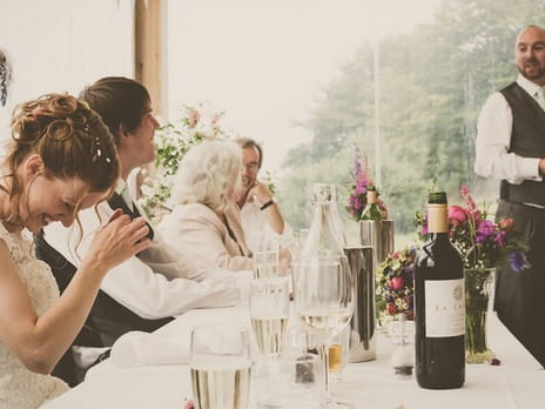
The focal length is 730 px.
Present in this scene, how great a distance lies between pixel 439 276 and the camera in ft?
3.32

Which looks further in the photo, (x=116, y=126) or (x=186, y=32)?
(x=186, y=32)

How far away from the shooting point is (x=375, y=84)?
5190 mm

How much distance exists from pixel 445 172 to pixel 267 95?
140 centimetres

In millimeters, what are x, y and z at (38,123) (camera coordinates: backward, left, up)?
(-1582, 507, 174)

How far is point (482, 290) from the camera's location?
127cm

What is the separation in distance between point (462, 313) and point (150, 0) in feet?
15.9

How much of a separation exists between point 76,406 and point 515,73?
4.63 meters

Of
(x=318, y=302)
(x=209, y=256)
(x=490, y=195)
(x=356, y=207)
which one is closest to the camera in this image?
(x=318, y=302)

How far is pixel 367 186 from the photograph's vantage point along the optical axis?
92.0 inches

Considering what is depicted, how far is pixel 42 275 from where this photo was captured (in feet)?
5.55

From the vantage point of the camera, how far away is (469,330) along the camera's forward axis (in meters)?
1.25

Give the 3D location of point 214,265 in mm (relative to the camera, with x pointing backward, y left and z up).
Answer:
(-2888, 230, -240)

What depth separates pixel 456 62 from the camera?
16.8 ft

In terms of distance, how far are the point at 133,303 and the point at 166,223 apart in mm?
947

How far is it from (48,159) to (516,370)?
1024 millimetres

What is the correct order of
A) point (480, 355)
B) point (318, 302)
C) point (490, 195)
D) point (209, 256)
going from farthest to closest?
1. point (490, 195)
2. point (209, 256)
3. point (480, 355)
4. point (318, 302)

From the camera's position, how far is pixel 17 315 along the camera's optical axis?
4.52 feet

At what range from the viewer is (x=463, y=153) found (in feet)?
16.8

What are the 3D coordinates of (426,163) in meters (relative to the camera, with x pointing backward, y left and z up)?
(-5.14, -1.10, 0.29)

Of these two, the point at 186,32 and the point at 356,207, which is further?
the point at 186,32

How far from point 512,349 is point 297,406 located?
2.09 feet
